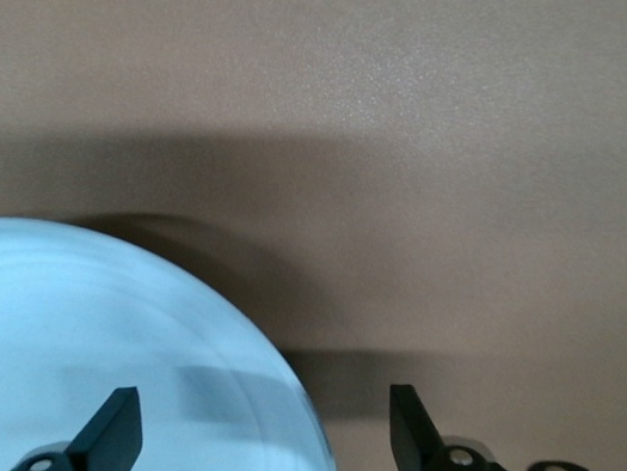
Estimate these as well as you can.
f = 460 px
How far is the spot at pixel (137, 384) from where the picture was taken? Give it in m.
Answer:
About 0.162 metres.
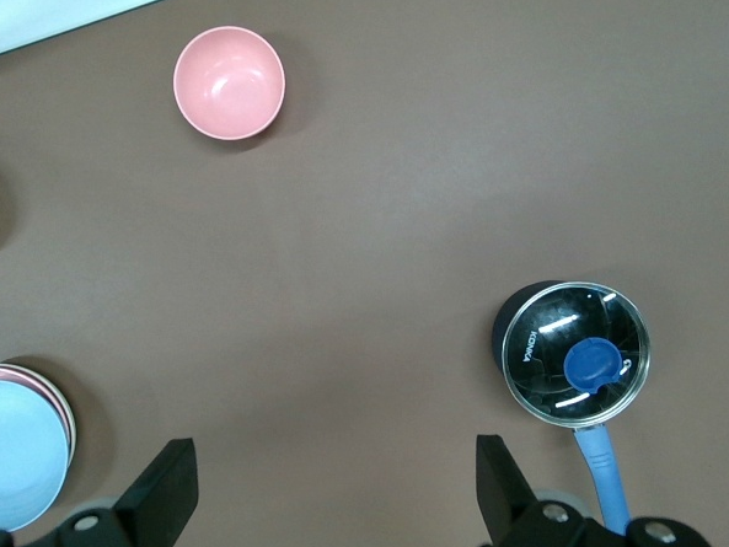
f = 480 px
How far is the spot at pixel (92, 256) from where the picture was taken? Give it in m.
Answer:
About 0.647 metres.
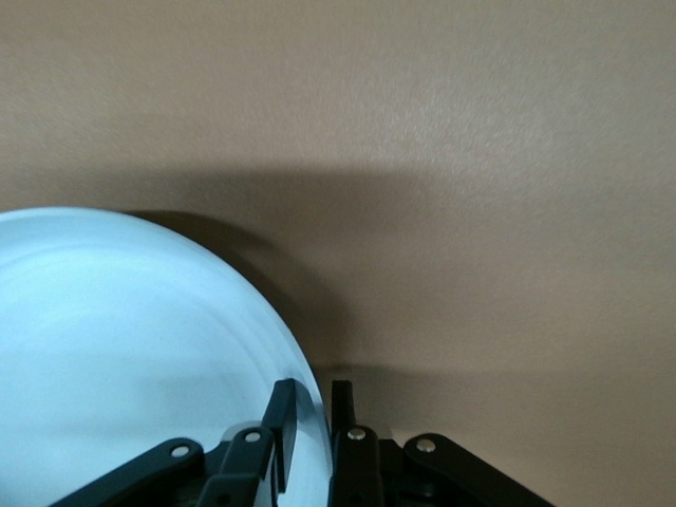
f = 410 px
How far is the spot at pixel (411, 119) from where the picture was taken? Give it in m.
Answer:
About 0.138 metres.
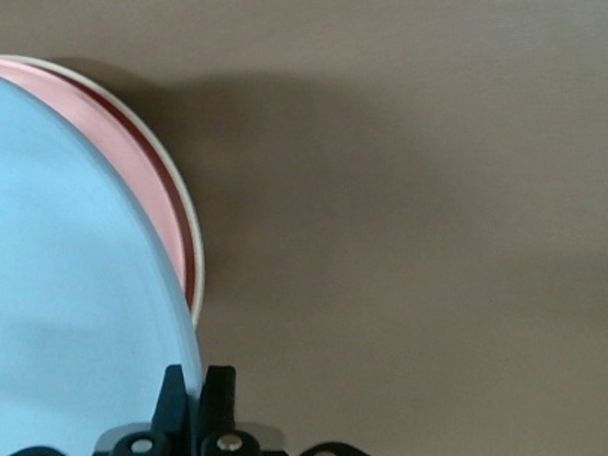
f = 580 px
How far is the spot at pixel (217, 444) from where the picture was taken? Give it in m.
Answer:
About 0.119 metres.
